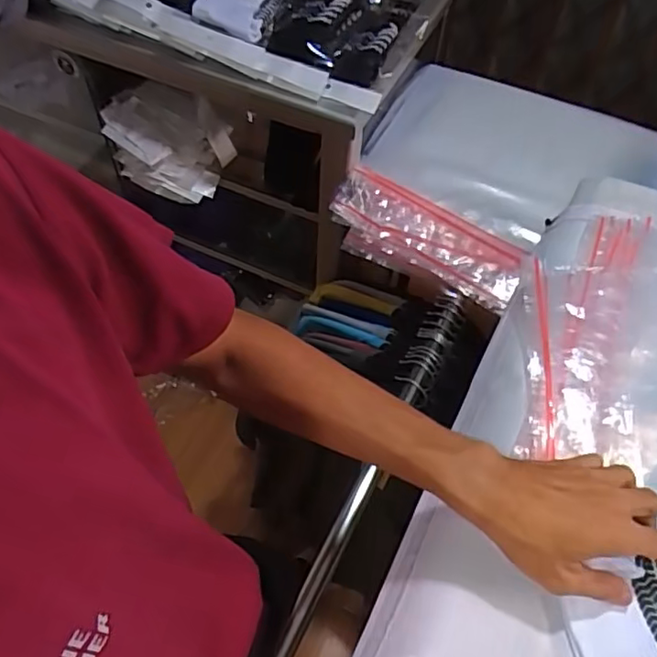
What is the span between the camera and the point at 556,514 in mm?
412

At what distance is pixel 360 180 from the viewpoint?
2.653 ft

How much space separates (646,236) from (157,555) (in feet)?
1.88

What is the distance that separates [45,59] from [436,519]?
85.9cm

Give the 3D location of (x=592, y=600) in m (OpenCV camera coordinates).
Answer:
(0.192, 0.198, 0.450)

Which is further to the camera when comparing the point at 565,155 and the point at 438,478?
the point at 565,155

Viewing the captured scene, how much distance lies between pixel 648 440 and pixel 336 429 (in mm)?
277

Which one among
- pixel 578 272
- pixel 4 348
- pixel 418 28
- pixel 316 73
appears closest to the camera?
pixel 4 348

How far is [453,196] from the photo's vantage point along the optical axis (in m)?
0.81

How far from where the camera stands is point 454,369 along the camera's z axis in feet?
2.56

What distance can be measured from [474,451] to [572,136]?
2.091 feet

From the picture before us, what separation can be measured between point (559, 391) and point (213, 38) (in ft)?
1.94

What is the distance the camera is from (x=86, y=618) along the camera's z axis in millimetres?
243

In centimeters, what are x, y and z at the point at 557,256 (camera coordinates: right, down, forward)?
(23.9, -7.6, 63.3)

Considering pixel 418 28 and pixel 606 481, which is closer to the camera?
pixel 606 481

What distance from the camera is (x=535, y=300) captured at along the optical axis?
58.1 cm

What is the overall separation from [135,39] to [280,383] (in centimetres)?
60.6

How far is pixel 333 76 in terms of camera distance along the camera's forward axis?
75.9 centimetres

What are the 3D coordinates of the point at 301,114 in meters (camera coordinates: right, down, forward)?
(-0.035, -0.283, 0.790)

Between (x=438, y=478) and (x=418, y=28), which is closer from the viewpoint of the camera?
(x=438, y=478)

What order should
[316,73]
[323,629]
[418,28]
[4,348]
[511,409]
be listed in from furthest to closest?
1. [323,629]
2. [418,28]
3. [316,73]
4. [511,409]
5. [4,348]

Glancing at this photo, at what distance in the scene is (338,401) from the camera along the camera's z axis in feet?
1.49

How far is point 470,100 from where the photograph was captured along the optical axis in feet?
3.03
